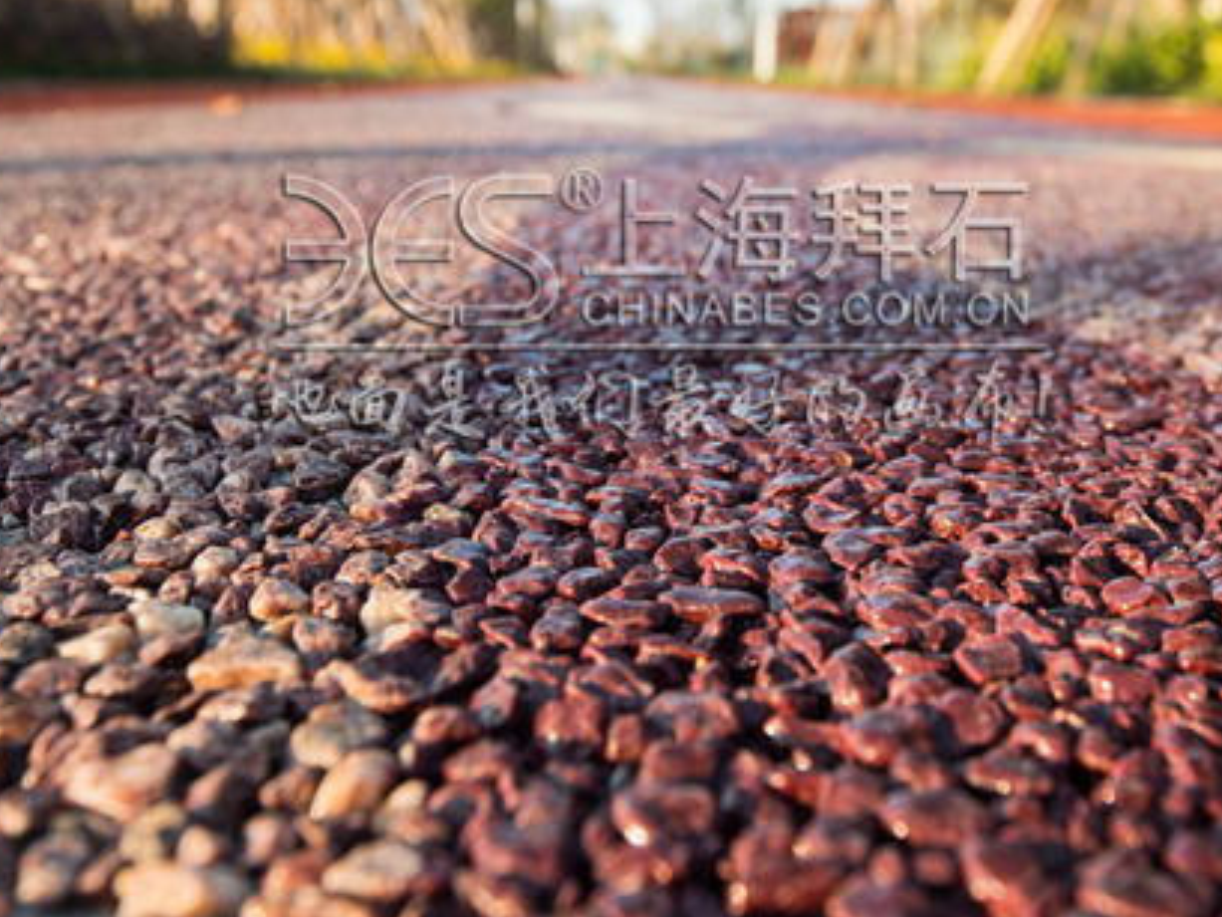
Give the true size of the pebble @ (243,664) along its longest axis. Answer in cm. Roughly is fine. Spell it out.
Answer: One centimetre
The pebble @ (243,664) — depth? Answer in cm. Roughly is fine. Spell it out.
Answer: Fourteen centimetres
